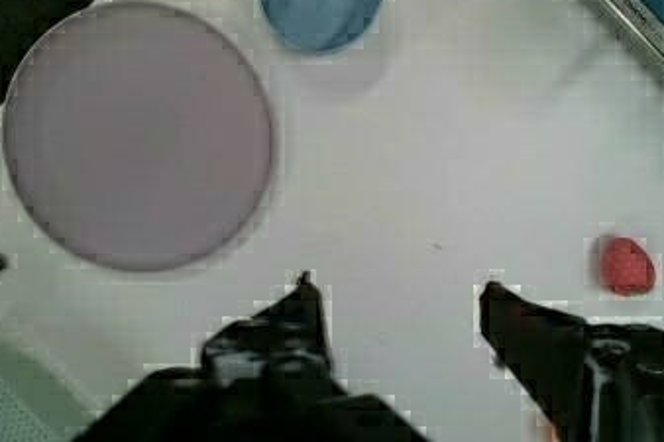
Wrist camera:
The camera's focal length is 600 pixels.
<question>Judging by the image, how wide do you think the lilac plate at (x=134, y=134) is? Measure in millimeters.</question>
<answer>My estimate is 225 millimeters.</answer>
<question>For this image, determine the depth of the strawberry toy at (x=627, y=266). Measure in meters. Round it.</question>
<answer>0.54 meters from the camera.</answer>
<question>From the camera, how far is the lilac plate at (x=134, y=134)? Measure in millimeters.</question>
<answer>Estimated at 516 millimeters.</answer>
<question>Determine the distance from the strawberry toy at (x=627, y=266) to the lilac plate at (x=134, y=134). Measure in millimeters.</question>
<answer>446 millimeters or so.</answer>
